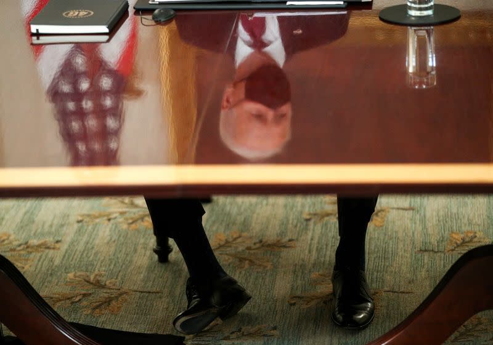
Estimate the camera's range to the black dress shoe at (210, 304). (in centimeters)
311.8

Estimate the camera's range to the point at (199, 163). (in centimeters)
226.9

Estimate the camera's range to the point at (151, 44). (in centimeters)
281.9

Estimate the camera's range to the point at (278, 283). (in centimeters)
335.2

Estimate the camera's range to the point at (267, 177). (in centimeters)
221.8

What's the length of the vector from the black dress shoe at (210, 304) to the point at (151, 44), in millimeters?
721

